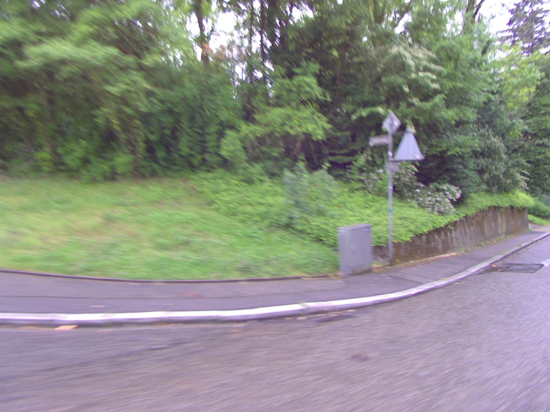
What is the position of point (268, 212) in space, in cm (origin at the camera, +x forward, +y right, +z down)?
(992, -18, 17)

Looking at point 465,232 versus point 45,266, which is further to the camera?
point 465,232

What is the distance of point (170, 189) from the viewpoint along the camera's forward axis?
10.6 meters

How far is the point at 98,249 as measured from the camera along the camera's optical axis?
719 centimetres

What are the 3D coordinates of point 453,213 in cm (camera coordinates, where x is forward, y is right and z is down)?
(1319, 583, 25)

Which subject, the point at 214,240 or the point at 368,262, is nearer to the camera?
the point at 214,240

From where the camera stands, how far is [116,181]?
11017mm

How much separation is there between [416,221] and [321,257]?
12.7 ft

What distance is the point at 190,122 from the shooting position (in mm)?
11677

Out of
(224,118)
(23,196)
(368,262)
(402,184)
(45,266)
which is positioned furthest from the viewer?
(402,184)

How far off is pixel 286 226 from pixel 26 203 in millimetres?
6259

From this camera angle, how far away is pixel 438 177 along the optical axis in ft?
47.3

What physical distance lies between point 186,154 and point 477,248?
34.1ft

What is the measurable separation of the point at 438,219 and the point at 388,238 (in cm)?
287

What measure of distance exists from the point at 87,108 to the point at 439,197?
1169 cm

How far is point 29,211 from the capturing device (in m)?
8.67

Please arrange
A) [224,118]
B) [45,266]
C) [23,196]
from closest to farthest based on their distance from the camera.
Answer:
[45,266] < [23,196] < [224,118]

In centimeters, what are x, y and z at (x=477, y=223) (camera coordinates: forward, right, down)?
(1534, 769, 62)

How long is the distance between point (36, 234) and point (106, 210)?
5.21 feet

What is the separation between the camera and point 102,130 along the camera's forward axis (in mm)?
11879

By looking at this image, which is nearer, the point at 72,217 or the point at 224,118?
the point at 72,217

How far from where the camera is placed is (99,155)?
1185 centimetres

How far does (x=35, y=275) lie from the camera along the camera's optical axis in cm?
621
